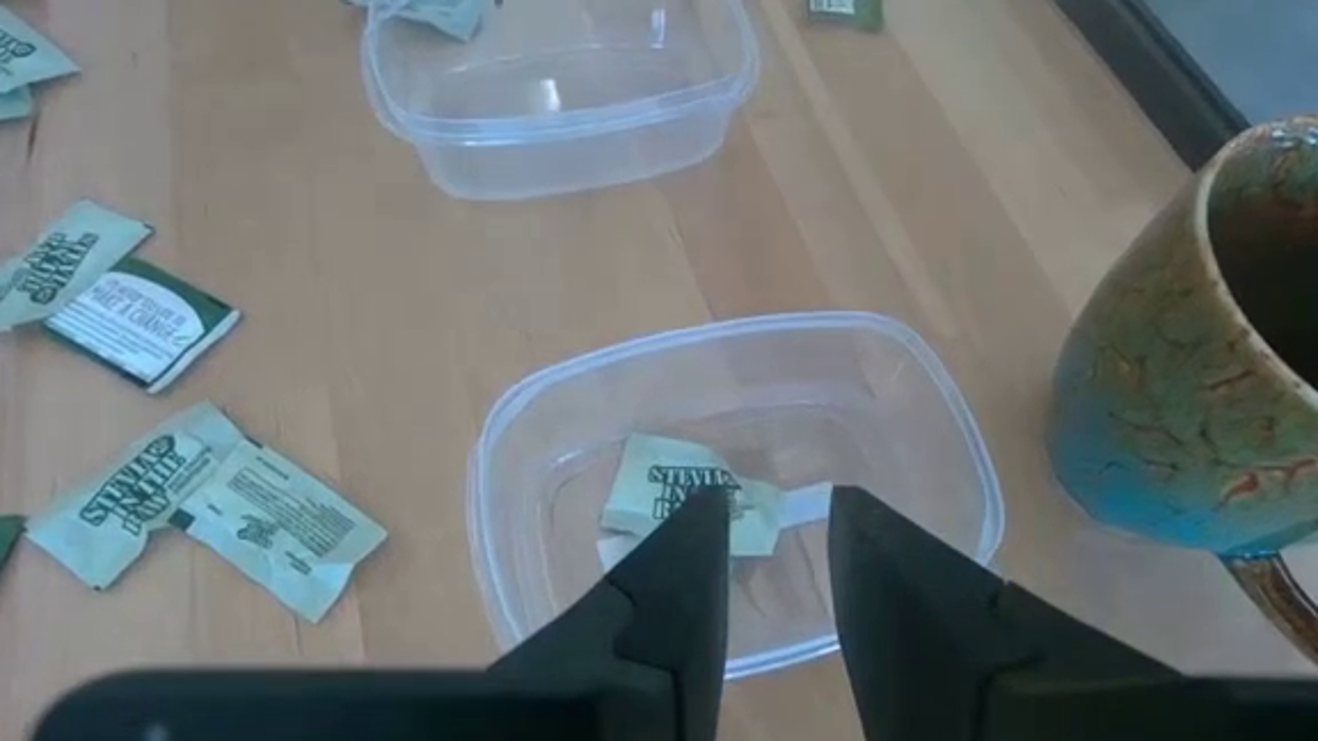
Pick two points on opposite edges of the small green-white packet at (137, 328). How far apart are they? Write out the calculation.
Physical span ≈ 4.0 cm
Opposite edges: (114, 369), (168, 273)
Span in the image = sqrt((168 - 114)^2 + (369 - 273)^2) = 110 px
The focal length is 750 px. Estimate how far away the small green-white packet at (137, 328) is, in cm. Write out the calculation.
Distance = focal length * physical span / span in the image = 750 * 4.0 / 110 = 27.3 cm
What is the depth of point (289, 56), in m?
0.330
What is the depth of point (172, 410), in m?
0.252
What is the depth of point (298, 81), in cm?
32.4
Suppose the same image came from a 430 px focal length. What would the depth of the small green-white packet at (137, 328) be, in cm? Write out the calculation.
Distance = focal length * physical span / span in the image = 430 * 4.0 / 110 = 15.6 cm
